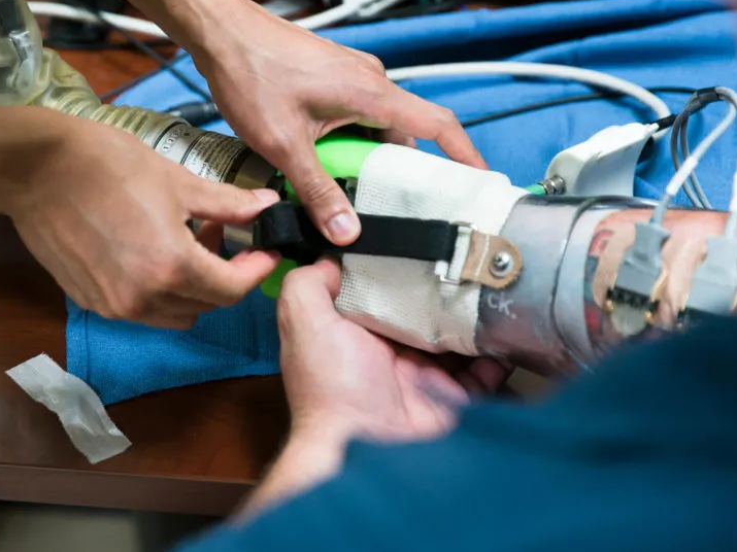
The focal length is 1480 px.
real distance the white cable located at column 59, row 14 to the white electrode wire located at column 536, row 73: 32.9 cm
true width of the black cable located at column 562, row 102: 0.4 cm
